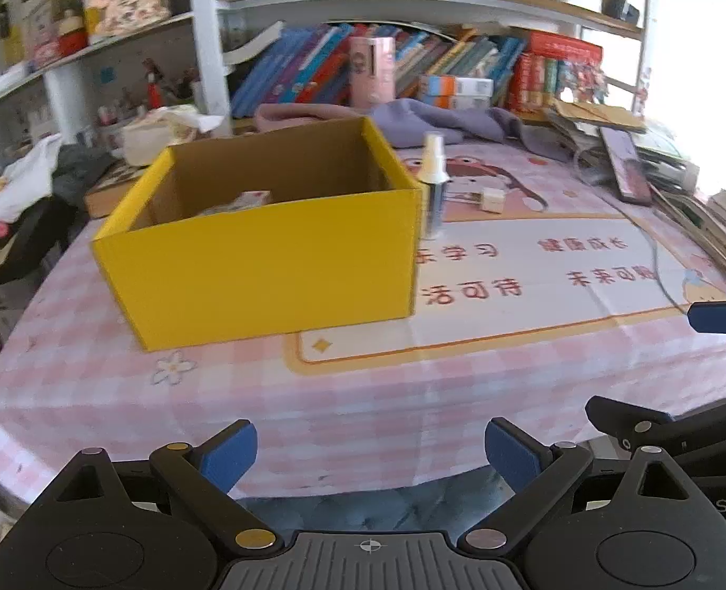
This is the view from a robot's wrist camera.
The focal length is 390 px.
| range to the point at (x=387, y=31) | 672 mm |
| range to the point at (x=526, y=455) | 97 mm |
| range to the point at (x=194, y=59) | 795 mm |
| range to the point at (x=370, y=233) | 270 mm |
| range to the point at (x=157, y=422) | 277 mm |
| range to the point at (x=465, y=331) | 317 mm |
